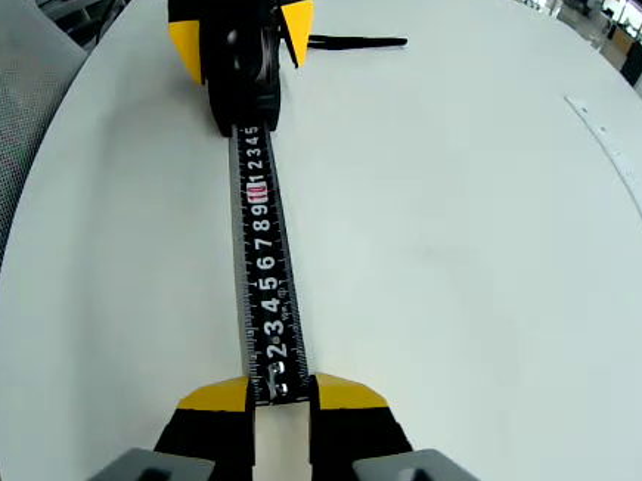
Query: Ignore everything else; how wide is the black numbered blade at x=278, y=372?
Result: About 2.4 centimetres
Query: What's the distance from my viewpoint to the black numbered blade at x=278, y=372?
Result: About 11.5 centimetres
